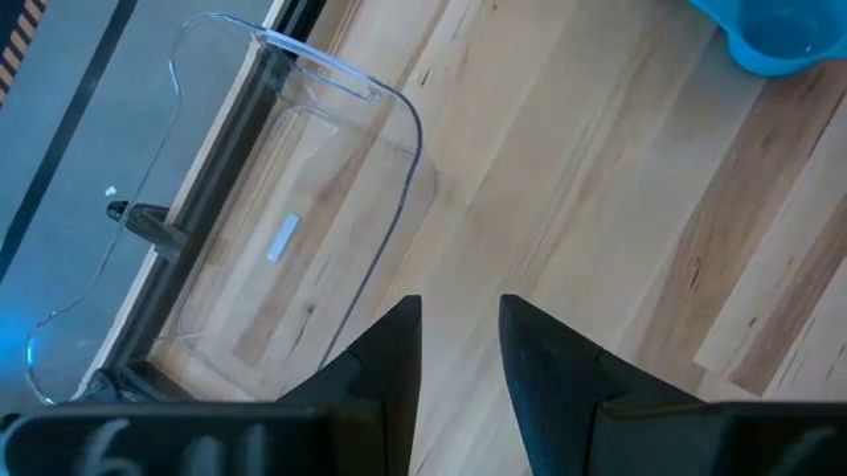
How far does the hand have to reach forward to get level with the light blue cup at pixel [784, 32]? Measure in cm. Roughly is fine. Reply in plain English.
Ignoring sideways offset, the light blue cup at pixel [784, 32] is ahead of the fingertips along the gripper's axis by 21 centimeters.

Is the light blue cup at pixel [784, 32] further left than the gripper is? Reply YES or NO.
NO.

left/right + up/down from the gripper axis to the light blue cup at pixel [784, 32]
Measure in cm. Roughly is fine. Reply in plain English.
Aligning the claw with the light blue cup at pixel [784, 32] in the end effector's frame takes 22 centimeters right and 9 centimeters up.

